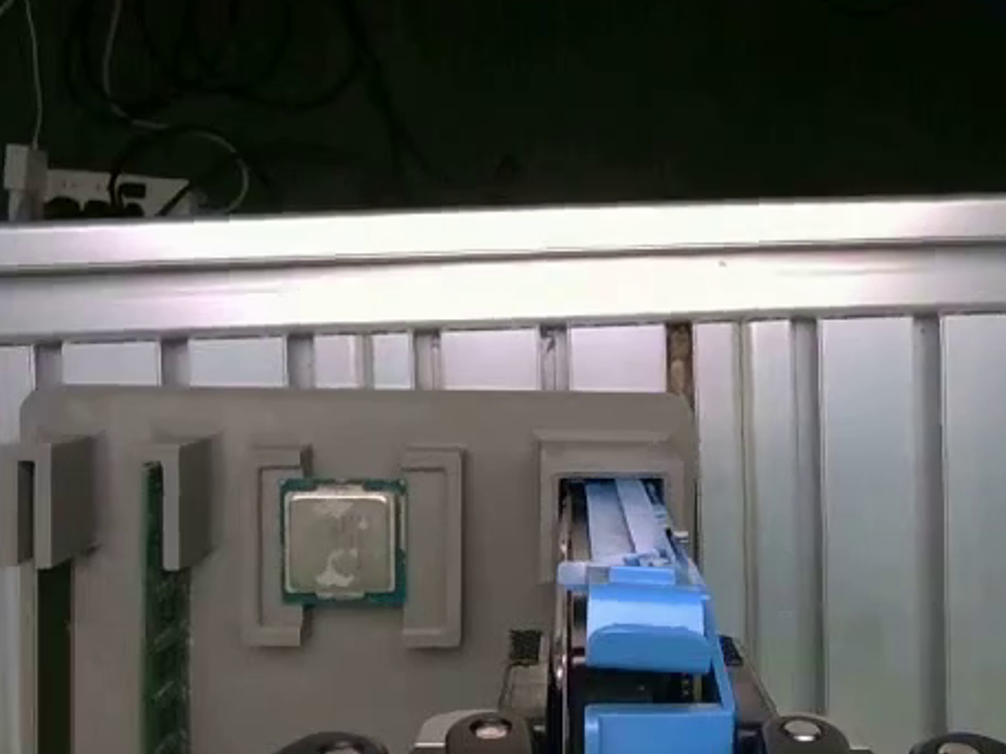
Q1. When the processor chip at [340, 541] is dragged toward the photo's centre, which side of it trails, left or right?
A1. left

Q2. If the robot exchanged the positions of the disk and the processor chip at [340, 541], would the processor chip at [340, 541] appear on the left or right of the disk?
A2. right

